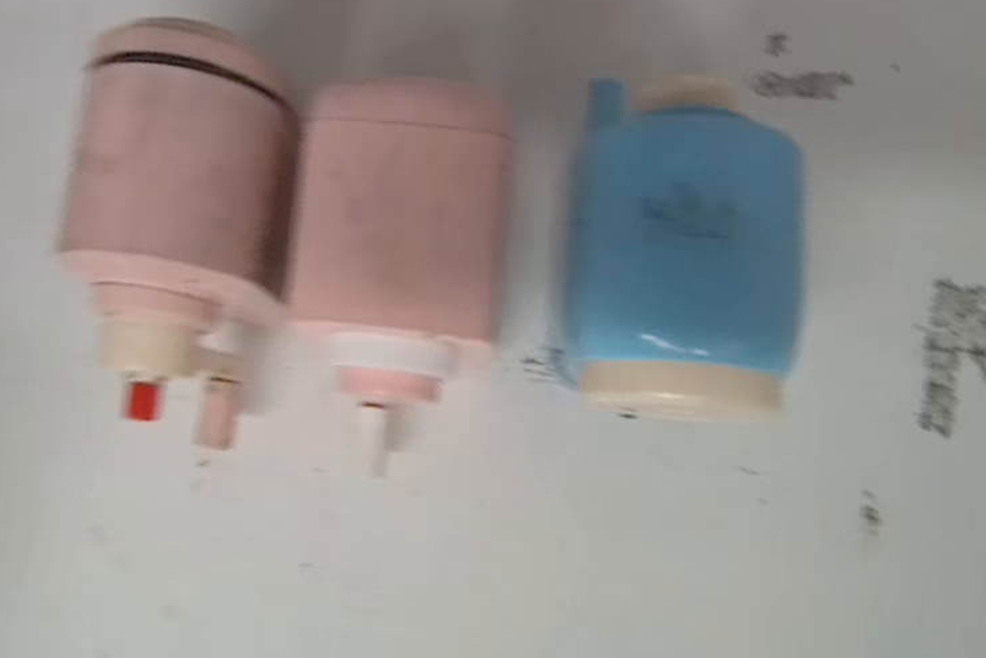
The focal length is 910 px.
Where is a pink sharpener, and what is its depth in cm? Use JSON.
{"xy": [405, 145], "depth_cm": 22.7}
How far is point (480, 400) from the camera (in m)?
0.290
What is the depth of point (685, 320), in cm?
21.0
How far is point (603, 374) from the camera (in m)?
0.219
